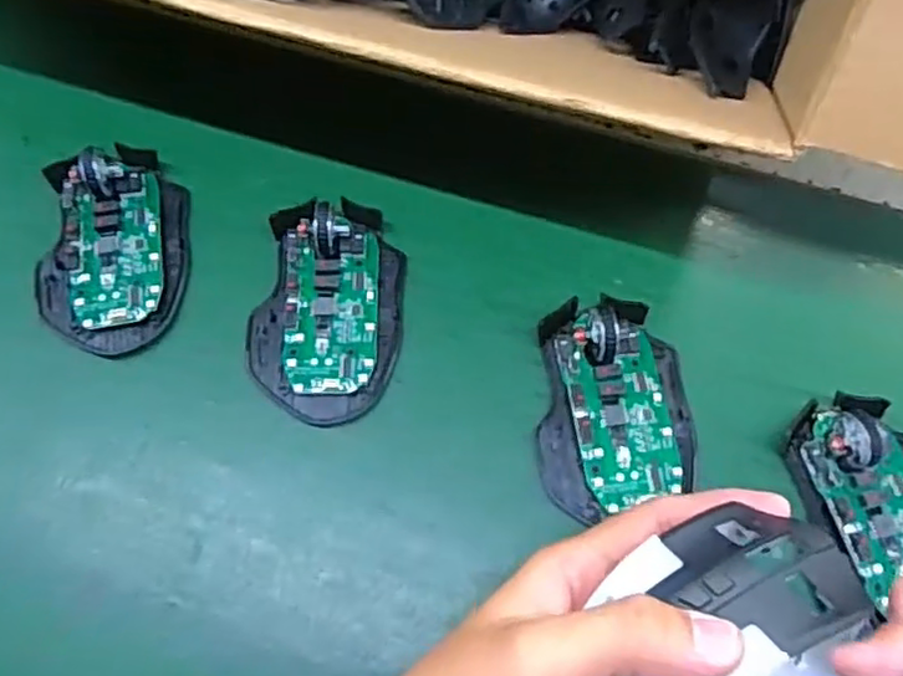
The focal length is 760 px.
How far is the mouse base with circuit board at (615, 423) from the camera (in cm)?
35.7
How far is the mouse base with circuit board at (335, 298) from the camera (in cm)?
37.4
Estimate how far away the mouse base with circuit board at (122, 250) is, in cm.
38.8
